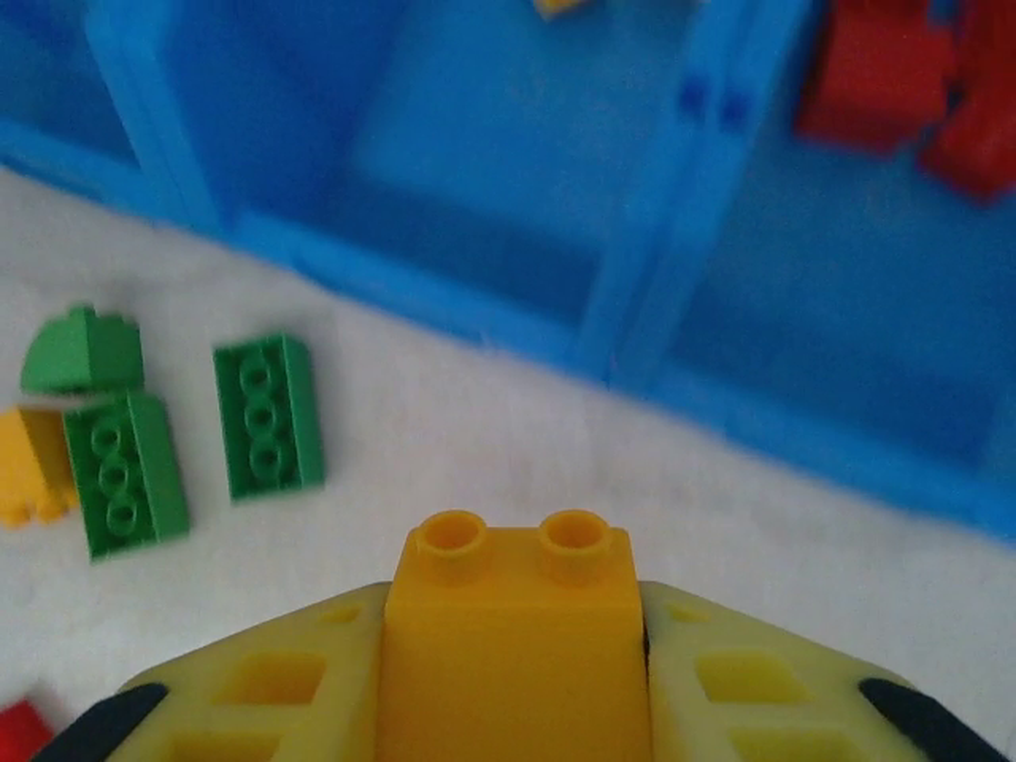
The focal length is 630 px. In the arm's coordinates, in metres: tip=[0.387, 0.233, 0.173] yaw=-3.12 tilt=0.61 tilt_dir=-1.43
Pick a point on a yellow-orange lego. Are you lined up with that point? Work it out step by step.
Yellow-orange lego: at (511, 624)
Spot straight below the gripper: (510, 618)
Error right in the picture ≈ 0.001 m
Error up in the picture ≈ 0.004 m
Picture right, in the arm's axes = (cos(yaw), sin(yaw)) = (cos(-3.12), sin(-3.12)) = (-1.000, -0.022)
Picture up, in the arm's axes = (-sin(yaw), cos(yaw)) = (0.022, -1.000)
Move = error right × picture right + error up × picture up = 0.001 × (-1.000, -0.022) + 0.004 × (0.022, -1.000) = (-0.001, -0.004) m
Goal = tip + move = (0.387, 0.233) + (-0.001, -0.004) = (0.386, 0.229) m
Length of the move = √((-0.001)² + (-0.004)²) = 0.004 m
Lined up (within 0.02 m)? 0.004 < 0.02, so yes
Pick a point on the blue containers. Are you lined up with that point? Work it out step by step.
Blue containers: at (650, 307)
Spot straight below the gripper: (510, 618)
Error right in the picture ≈ 0.031 m
Error up in the picture ≈ 0.064 m
Picture right, in the arm's axes = (cos(yaw), sin(yaw)) = (cos(-3.12), sin(-3.12)) = (-1.000, -0.022)
Picture up, in the arm's axes = (-sin(yaw), cos(yaw)) = (0.022, -1.000)
Move = error right × picture right + error up × picture up = 0.031 × (-1.000, -0.022) + 0.064 × (0.022, -1.000) = (-0.030, -0.065) m
Goal = tip + move = (0.387, 0.233) + (-0.030, -0.065) = (0.357, 0.168) m
Length of the move = √((-0.030)² + (-0.065)²) = 0.072 m
Lined up (within 0.02 m)? 0.072 ≥ 0.02, so no
